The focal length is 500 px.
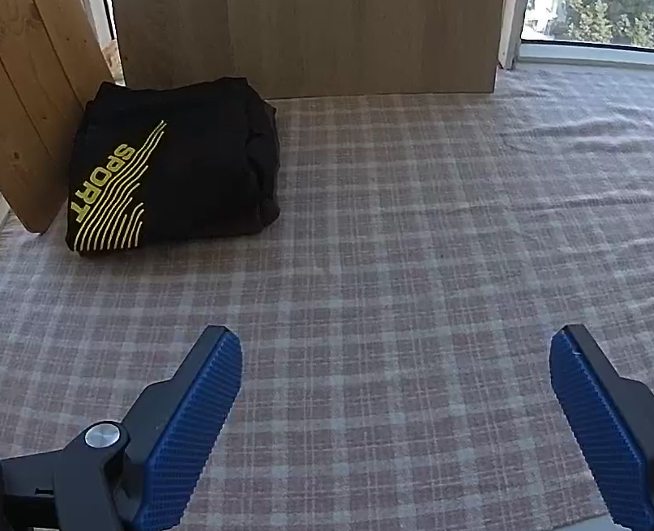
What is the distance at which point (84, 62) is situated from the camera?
58.8cm

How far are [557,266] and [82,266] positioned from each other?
49.2cm

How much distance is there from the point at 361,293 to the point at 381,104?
320mm

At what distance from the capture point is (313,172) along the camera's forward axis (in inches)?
22.43

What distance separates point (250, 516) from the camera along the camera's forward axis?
13.00 inches

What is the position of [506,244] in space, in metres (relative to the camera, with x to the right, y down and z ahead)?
(0.180, -0.019, 0.481)

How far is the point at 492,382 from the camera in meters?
0.386

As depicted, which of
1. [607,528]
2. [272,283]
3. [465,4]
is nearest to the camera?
[607,528]

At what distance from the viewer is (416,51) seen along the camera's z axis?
0.627 metres

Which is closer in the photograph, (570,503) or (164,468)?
(164,468)

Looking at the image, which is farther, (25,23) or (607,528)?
(25,23)

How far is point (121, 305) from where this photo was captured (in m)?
0.458

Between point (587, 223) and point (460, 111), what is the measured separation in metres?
0.247

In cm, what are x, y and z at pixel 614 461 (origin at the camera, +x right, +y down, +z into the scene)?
(5.1, 3.9, 7.7)

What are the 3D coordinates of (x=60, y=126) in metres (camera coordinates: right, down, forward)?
(-0.346, -0.162, 0.556)

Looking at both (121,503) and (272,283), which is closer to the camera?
(121,503)

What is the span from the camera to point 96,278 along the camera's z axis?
0.481m

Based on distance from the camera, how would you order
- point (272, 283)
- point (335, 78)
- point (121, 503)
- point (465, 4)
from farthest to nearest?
1. point (335, 78)
2. point (465, 4)
3. point (272, 283)
4. point (121, 503)

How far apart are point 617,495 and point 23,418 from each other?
45.8cm

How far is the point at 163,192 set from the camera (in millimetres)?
480

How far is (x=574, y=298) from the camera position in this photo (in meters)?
0.431

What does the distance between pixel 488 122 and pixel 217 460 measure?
0.524 meters

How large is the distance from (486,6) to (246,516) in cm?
64.6
